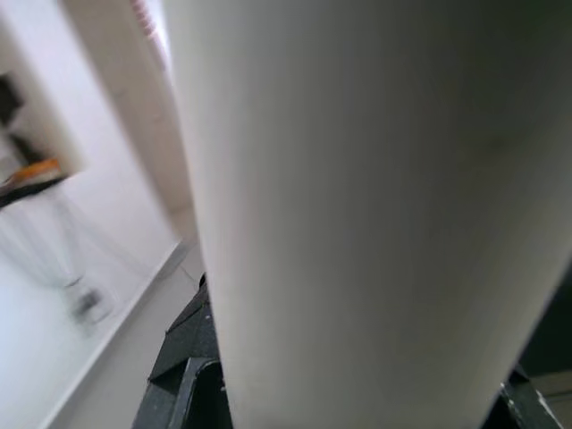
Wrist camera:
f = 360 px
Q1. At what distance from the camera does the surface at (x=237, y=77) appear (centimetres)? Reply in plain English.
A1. That's 4.8 cm.

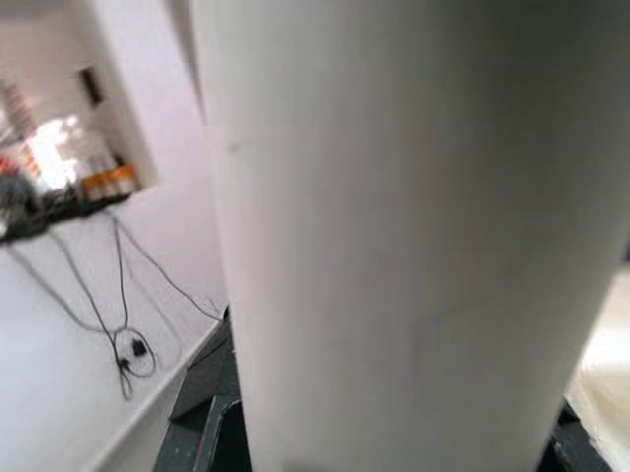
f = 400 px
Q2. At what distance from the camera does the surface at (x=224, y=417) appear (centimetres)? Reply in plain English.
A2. That's 6.5 cm.

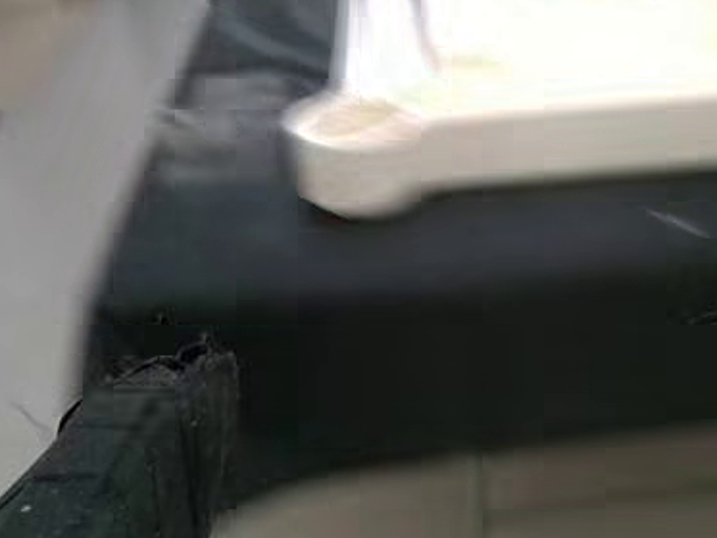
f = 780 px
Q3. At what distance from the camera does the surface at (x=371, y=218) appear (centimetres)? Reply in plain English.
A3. That's 31.7 cm.

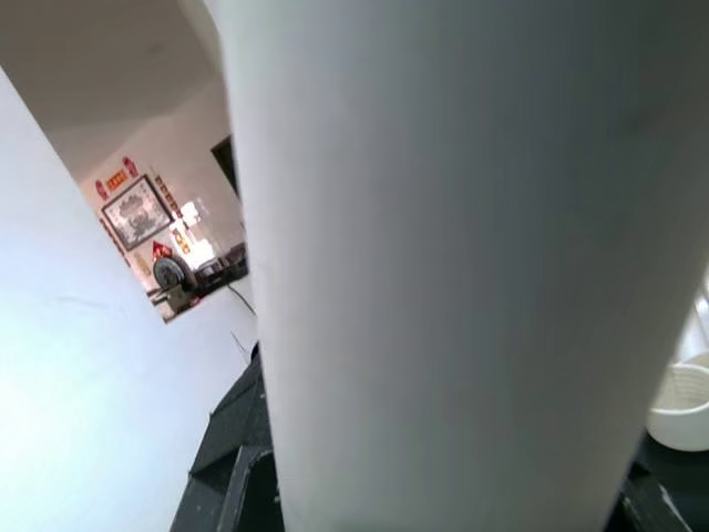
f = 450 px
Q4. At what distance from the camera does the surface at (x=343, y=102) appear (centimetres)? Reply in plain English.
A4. That's 4.7 cm.

